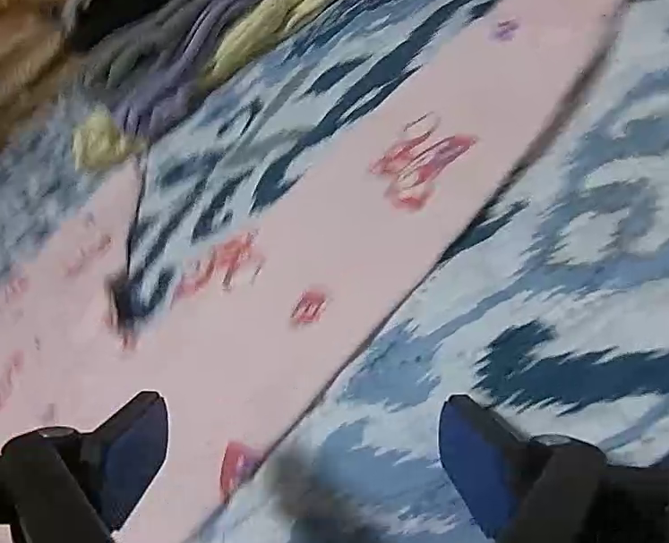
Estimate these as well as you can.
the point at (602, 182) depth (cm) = 17.8
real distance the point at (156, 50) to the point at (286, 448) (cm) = 36.1
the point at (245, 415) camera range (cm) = 20.1
